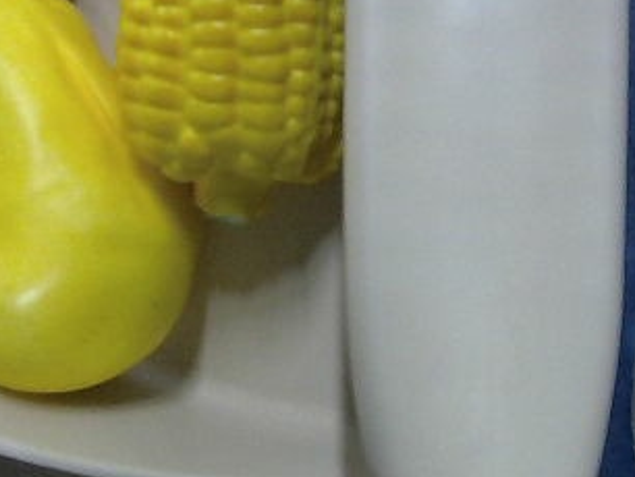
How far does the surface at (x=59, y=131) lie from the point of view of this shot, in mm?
187mm.

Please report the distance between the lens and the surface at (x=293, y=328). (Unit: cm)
22.0cm.

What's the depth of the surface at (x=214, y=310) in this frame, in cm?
22.6cm.

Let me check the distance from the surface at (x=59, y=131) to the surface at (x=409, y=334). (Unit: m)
0.097m.

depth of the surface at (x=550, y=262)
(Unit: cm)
11.7cm.

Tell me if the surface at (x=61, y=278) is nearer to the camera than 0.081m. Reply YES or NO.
NO.

